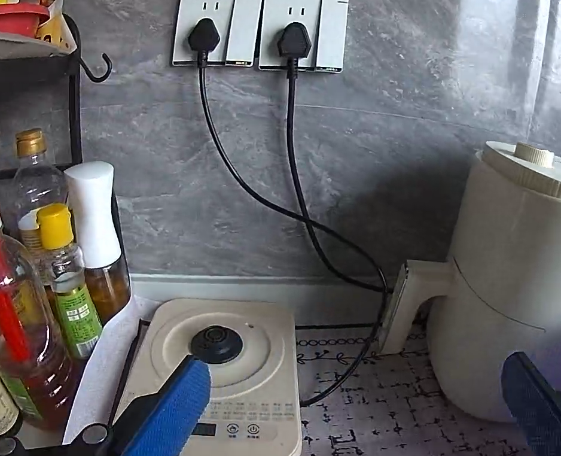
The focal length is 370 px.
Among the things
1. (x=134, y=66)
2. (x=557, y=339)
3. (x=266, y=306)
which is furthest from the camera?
(x=266, y=306)

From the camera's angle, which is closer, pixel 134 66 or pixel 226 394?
pixel 226 394

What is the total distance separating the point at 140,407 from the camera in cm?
8.4

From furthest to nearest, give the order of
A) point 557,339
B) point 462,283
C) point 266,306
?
1. point 266,306
2. point 462,283
3. point 557,339

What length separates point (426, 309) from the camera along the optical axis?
1.471 feet

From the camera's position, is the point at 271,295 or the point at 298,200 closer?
the point at 298,200

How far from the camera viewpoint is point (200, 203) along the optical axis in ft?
1.389

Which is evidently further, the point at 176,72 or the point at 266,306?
the point at 266,306

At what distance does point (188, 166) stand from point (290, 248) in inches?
6.25

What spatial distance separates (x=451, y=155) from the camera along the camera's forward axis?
1.333 ft

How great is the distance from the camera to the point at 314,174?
414 mm

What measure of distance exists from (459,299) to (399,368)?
0.123 meters

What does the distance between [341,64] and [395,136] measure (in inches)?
4.07

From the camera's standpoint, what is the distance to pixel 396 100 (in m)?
0.380

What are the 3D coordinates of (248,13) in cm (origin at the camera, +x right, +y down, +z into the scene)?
(-4.2, -21.7, 33.0)

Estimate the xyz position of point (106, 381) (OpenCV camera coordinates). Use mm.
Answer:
(-192, 153, 334)

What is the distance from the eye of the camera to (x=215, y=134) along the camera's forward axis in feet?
1.228

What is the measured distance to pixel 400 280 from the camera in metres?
0.354

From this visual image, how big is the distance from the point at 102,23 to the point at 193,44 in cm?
12.2

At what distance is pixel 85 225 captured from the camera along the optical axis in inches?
13.57

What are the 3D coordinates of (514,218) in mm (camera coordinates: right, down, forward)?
(181, -10, 245)

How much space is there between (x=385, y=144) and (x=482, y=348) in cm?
24.5

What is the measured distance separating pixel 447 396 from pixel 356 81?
35.4 cm
